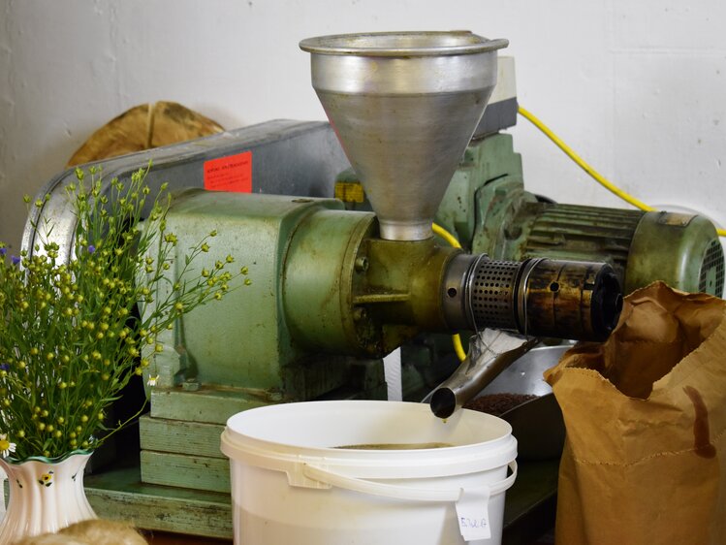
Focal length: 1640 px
Prompt: So how far is the perforated metal cylinder @ <533, 297> from the white plastic bucket @ <367, 479>?
Response: 0.33 metres.

Prompt: Quick one: depth of the bucket rim @ <369, 458>?
Response: 1.54 metres.

Prompt: Report the depth value at the metal funnel.
Response: 1.72 metres.

Prompt: distance camera the white plastic bucket
Response: 1.54 metres.

Prompt: What is the depth value of the perforated metal cylinder?
Response: 1.76 metres.

